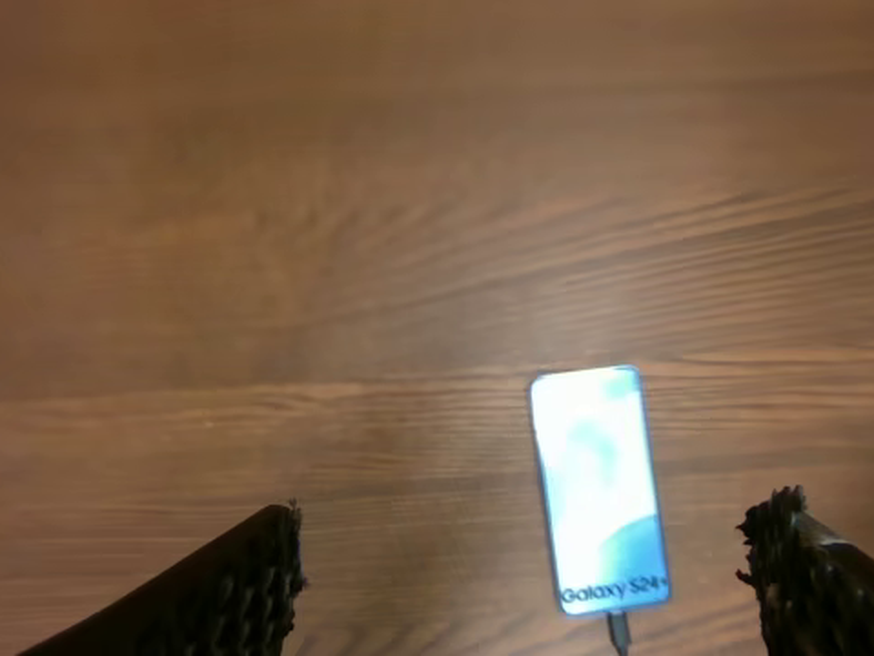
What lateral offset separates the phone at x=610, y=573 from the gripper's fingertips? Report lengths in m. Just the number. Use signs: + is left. -0.067
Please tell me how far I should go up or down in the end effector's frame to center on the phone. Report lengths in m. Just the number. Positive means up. -0.242
